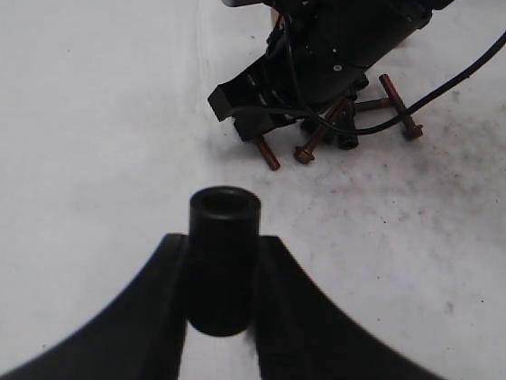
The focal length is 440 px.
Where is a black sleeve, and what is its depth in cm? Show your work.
Location: (225, 264)
Opposite edges: (214, 336), (227, 186)
Apparent size = sqrt((227 - 214)^2 + (336 - 186)^2) = 151 px
Physical size ≈ 3.7 cm
Depth = focal length * physical size / apparent size = 440 * 3.7 / 151 = 10.8 cm
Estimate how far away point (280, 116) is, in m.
0.359
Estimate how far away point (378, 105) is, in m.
0.461
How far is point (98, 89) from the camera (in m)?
0.409
